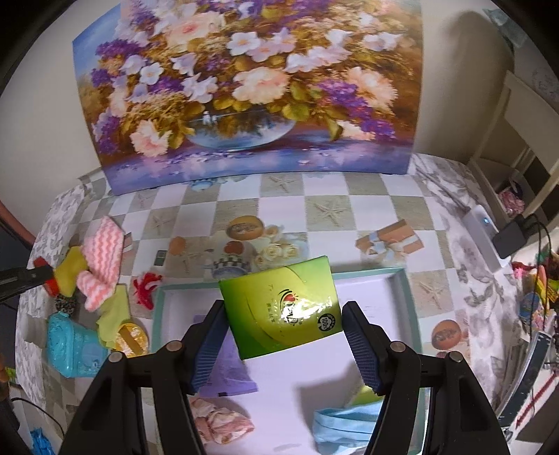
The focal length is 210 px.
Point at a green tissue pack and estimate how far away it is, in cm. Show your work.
Location: (283, 315)
Edge pixels: (228, 321), (336, 294)
Size in pixels = √((336 − 228)² + (321 − 294)²) = 111 px
True size ≈ 5.9 cm
Depth = focal length × true size / size in pixels = 210 × 5.9 / 111 = 11.2 cm
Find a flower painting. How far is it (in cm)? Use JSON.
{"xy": [245, 88], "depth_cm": 23.4}
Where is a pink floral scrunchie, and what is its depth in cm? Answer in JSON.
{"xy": [220, 424], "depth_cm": 15.2}
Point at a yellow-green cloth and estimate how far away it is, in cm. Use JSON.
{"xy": [117, 312], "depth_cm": 23.1}
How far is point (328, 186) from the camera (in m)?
0.313
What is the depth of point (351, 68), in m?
0.206
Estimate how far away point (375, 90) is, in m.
0.224
